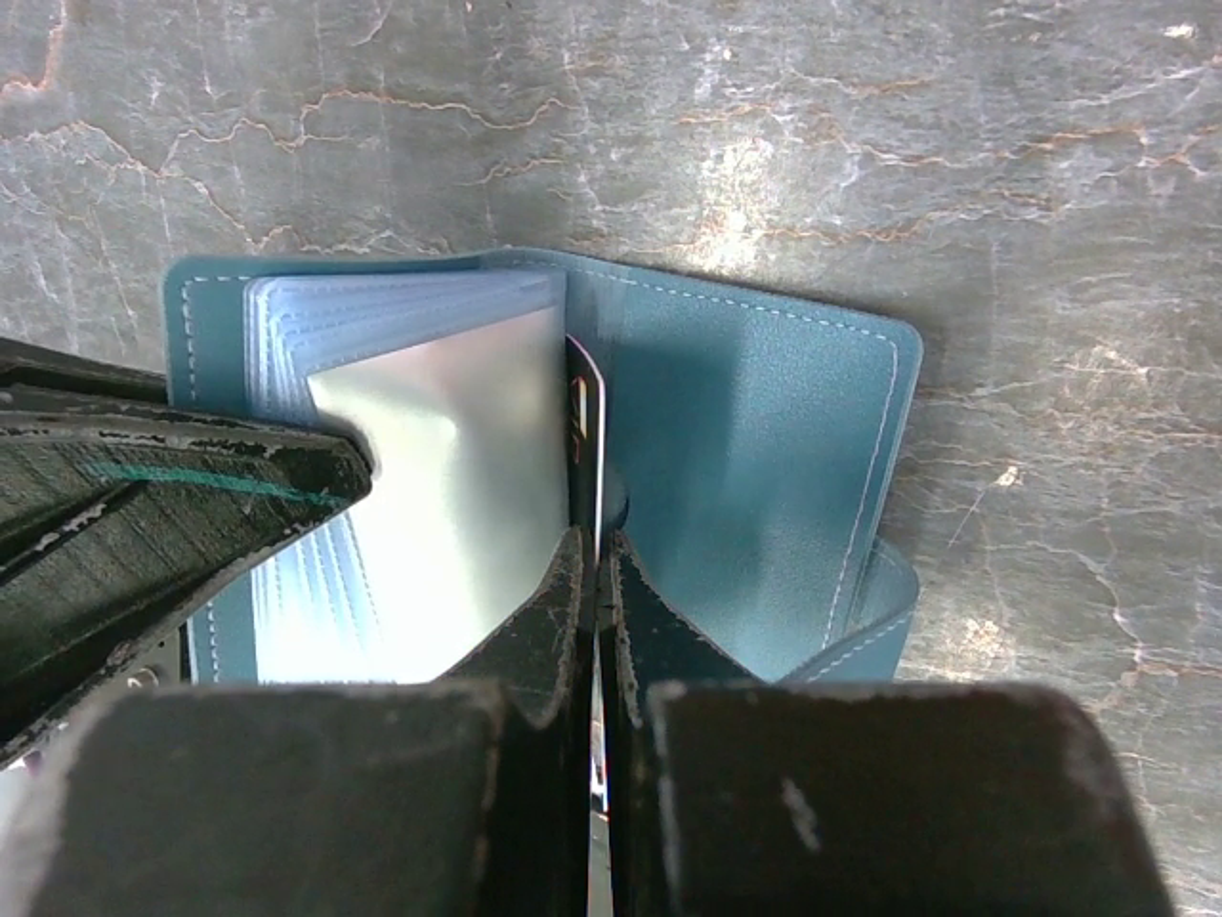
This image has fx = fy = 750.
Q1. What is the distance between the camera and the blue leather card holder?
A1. 15.2 cm.

